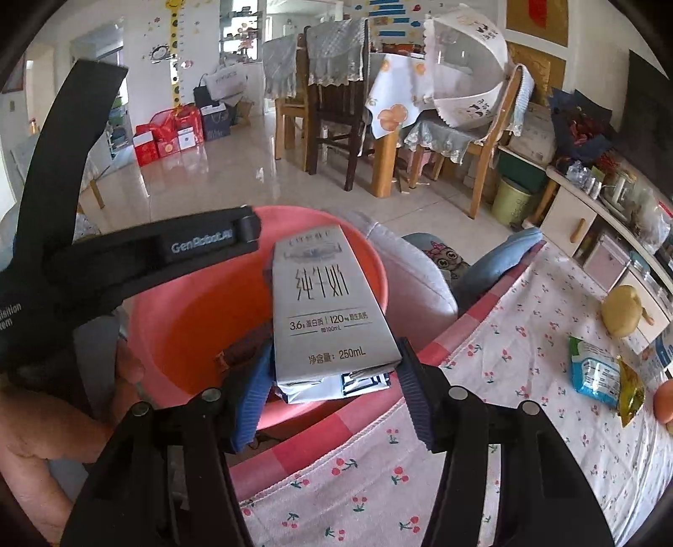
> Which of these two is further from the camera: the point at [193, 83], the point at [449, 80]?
My answer is the point at [193, 83].
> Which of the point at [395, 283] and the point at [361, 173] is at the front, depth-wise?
The point at [395, 283].
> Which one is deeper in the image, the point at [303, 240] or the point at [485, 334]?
I think the point at [485, 334].
